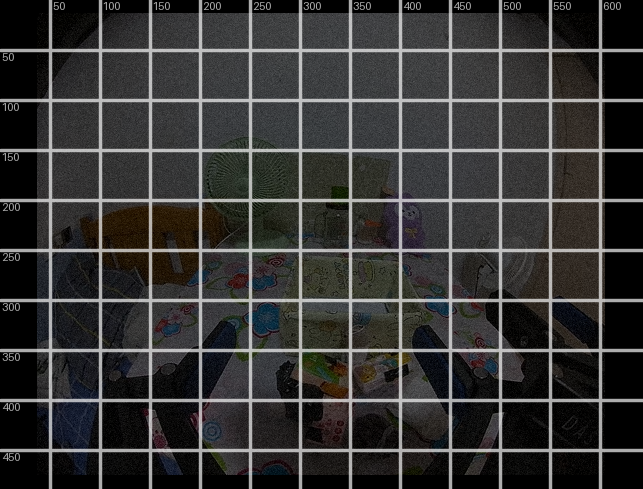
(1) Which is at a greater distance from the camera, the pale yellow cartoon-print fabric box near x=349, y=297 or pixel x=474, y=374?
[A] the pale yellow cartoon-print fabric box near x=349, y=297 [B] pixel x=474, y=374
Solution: [A]
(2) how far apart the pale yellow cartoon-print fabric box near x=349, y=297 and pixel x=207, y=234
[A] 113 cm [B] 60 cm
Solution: [B]
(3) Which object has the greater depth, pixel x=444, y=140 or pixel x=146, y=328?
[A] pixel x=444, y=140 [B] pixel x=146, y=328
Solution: [A]
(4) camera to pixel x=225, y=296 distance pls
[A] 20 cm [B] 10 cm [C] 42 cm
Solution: [C]
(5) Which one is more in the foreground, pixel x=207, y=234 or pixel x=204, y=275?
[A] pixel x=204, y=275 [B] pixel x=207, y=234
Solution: [A]
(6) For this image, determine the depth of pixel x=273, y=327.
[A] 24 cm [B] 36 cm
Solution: [B]
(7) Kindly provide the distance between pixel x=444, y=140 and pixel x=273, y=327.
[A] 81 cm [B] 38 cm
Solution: [A]
